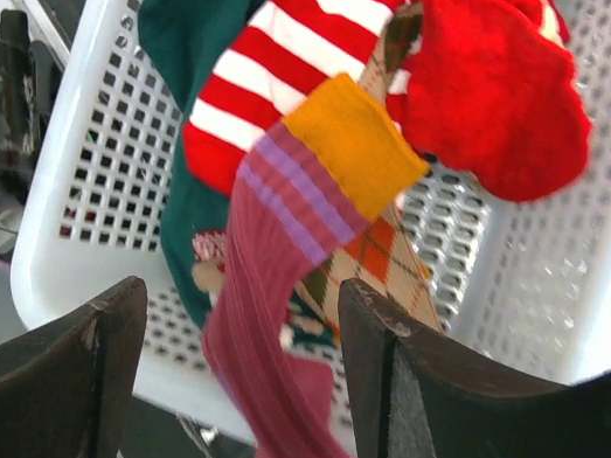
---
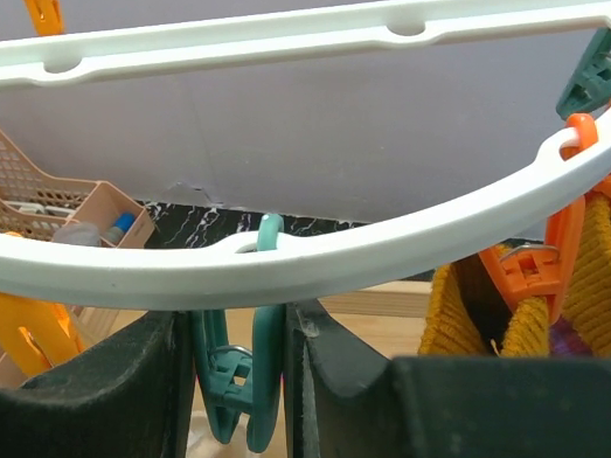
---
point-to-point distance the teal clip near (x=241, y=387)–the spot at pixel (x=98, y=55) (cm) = 9.5
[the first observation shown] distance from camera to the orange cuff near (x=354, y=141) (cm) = 25.5
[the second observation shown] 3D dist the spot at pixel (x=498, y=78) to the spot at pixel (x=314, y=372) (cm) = 52.7
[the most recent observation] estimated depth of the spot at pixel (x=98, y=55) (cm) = 13.2
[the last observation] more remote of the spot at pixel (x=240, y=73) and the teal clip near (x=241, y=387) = spot at pixel (x=240, y=73)
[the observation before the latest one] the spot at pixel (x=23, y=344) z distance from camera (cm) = 8.9
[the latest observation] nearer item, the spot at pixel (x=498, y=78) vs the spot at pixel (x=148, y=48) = spot at pixel (x=148, y=48)
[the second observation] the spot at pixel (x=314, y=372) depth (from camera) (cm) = 7.8
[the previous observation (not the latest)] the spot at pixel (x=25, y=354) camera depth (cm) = 8.3
